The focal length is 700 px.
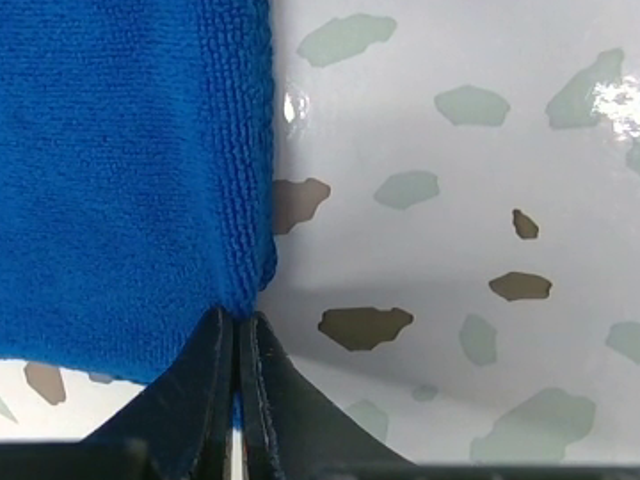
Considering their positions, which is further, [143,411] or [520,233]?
[520,233]

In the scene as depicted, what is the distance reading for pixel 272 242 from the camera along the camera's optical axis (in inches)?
5.45

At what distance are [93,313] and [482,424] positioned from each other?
0.09 m

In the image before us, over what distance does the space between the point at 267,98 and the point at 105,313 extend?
6.7cm

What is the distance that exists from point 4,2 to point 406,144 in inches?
3.23

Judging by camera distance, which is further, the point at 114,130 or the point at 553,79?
the point at 114,130

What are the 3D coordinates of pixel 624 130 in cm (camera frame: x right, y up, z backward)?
(4.8, 1.7, -11.6)

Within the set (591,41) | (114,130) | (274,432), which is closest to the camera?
(274,432)

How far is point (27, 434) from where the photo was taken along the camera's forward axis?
0.618ft

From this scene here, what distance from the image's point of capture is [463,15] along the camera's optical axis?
0.371 feet

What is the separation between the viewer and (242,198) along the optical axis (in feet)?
0.43

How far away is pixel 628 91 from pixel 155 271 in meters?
0.10

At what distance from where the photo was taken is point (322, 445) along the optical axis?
8.1 centimetres

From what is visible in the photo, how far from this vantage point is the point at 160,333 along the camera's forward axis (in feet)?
0.51

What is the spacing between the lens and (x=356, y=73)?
121 millimetres

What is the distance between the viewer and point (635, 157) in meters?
0.12

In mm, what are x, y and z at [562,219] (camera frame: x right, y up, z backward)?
(41, 3, -125)

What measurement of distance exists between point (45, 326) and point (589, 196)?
12.3 centimetres

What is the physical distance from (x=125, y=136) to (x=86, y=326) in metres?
0.05

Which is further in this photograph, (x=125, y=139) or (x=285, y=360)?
(x=125, y=139)

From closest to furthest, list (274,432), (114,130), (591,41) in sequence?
(274,432) → (591,41) → (114,130)

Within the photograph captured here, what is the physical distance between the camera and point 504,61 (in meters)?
0.12

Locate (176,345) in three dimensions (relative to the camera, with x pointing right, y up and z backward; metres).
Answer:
(-0.032, -0.024, -0.154)
